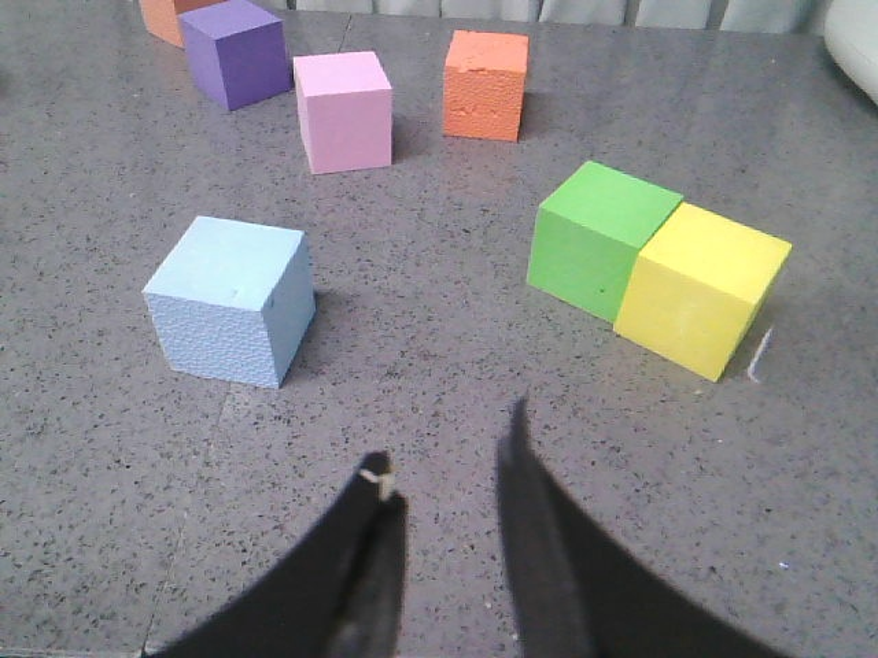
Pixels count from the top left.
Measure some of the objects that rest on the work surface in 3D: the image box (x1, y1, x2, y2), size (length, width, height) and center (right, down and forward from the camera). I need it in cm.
1. light blue cube: [143, 217, 316, 388], [6.1, 6.1, 5.9], [-10.4, -1.2, 35.5] cm

